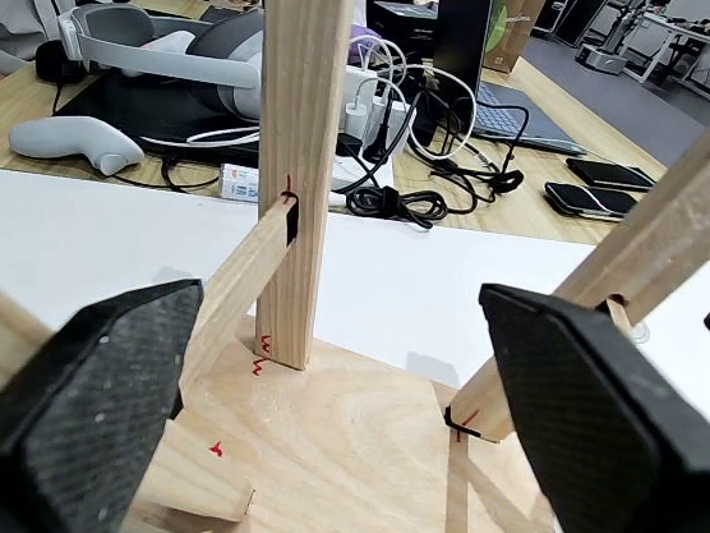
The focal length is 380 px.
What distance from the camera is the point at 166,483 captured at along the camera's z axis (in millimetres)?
115

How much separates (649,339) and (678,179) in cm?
33.2

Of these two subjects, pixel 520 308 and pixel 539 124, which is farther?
pixel 539 124

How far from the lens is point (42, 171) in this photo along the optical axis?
39.0 centimetres

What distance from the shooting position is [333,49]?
162mm

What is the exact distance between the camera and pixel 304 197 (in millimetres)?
188

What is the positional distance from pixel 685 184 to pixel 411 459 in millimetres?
182

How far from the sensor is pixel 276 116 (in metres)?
0.180

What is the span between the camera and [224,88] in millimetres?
468

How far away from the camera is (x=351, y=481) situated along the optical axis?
20.6 cm

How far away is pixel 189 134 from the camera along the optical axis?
1.529ft

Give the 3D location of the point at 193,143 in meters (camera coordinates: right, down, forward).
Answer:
(-0.187, -0.141, 0.448)

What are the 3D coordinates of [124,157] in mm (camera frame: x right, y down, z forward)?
(-244, -114, 407)

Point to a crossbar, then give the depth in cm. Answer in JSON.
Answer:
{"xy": [236, 292], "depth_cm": 12.9}

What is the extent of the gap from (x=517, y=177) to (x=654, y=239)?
457mm

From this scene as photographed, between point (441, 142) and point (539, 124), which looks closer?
point (441, 142)

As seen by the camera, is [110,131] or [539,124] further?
[539,124]

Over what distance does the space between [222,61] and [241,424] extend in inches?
16.05
